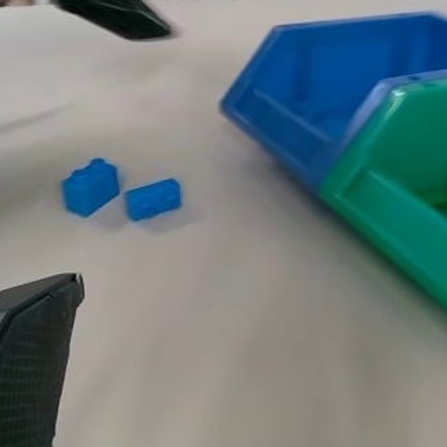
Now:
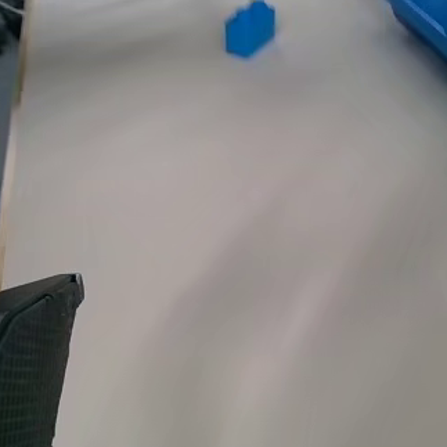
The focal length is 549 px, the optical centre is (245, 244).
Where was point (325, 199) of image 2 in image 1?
[219, 339]
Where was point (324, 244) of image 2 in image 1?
[223, 385]
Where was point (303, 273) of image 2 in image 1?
[207, 420]
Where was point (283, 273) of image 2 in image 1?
[187, 423]
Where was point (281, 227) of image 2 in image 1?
[181, 374]
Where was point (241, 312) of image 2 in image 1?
out of view
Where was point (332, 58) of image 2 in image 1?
[209, 192]
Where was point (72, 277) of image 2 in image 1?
on the gripper
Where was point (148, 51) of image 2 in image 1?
[29, 199]
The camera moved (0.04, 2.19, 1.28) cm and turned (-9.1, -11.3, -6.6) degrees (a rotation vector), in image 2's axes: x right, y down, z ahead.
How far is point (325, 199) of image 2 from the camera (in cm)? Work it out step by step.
In image 1: (219, 339)
Lens distortion: small
Without the rotation = (219, 339) rotated by (9.1, 11.3, 6.6) degrees = (322, 254)
Disparity in y = 254 − 199 = 55 px
Pixels from centre = 254 − 244 = 10 px
Depth = (focal length × move down − pixels from centre × move ahead) ÷ disparity = (549 × 2.19 − 10 × 1.28) ÷ 55 = (1202.31 − 12.8) ÷ 55 = 1189.51 ÷ 55 = 21.6 cm
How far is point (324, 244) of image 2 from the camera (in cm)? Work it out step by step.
In image 1: (223, 385)
Lens distortion: small
Without the rotation = (223, 385) rotated by (9.1, 11.3, 6.6) degrees = (320, 299)
Disparity in y = 299 − 244 = 55 px
Pixels from centre = 299 − 244 = 55 px
Depth = (focal length × move down − pixels from centre × move ahead) ÷ disparity = (549 × 2.19 − 55 × 1.28) ÷ 55 = (1202.31 − 70.4) ÷ 55 = 1131.91 ÷ 55 = 20.6 cm
